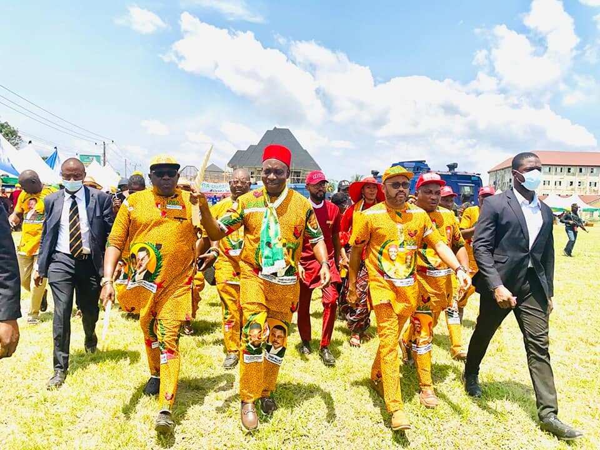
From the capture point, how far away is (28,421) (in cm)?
340

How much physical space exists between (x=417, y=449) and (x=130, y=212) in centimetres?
327

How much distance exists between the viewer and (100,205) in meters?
4.66

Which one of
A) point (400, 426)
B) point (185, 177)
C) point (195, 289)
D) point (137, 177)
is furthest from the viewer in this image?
point (137, 177)

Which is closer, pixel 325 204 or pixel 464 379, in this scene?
pixel 464 379

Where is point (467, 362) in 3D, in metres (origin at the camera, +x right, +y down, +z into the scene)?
(1.83, 1.50, 4.17)

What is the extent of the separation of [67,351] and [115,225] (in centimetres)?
177

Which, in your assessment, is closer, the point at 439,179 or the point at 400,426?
the point at 400,426

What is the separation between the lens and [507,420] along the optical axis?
3631mm

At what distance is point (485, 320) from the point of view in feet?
12.9

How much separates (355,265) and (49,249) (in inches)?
137

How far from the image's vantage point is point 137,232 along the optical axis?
3.51m

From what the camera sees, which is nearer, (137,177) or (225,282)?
(225,282)

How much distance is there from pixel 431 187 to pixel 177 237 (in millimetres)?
2762

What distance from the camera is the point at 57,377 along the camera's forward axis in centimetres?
411

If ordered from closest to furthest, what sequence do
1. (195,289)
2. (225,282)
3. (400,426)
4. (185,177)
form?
(400,426) < (185,177) < (225,282) < (195,289)

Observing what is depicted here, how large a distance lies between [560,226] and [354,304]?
44.3m

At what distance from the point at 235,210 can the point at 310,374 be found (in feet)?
7.46

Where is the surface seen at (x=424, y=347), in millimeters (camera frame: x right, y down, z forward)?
(1276, 1256, 3910)

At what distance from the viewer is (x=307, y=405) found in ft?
12.5

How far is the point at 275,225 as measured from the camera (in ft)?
11.2

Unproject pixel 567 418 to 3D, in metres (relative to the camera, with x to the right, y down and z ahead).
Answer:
(2.58, 1.87, 3.67)

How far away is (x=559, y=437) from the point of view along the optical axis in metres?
3.33
